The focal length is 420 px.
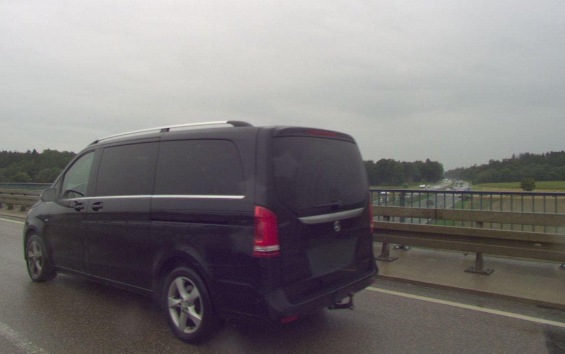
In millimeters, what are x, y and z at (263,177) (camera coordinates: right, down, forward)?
(-133, 7, 3017)

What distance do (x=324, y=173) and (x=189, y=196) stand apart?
1.29 metres

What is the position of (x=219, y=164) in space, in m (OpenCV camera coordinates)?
(-0.46, -0.09, 3.07)

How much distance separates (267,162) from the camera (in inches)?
121

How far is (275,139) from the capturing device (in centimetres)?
295

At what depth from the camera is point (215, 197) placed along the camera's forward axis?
11.0 ft

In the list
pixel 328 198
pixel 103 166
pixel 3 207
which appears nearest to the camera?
pixel 328 198

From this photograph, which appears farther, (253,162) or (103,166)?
(103,166)

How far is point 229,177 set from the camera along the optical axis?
128 inches

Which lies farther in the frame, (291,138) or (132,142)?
(132,142)

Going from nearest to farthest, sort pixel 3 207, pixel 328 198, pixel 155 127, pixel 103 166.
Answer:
pixel 328 198
pixel 155 127
pixel 103 166
pixel 3 207

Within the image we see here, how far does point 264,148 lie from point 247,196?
38 centimetres

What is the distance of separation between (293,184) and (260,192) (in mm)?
276

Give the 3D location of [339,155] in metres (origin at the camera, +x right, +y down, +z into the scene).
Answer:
(0.37, -0.13, 2.73)

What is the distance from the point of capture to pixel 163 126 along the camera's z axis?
4147 millimetres

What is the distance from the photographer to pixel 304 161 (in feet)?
9.43

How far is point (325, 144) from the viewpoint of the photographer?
9.16ft

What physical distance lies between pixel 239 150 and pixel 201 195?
769 millimetres

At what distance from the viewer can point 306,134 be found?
2919 mm

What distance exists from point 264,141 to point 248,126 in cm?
29

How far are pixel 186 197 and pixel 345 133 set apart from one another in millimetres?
1497

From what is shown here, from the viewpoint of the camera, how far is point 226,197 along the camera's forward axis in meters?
3.28

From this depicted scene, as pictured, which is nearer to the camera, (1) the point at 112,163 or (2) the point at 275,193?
(2) the point at 275,193
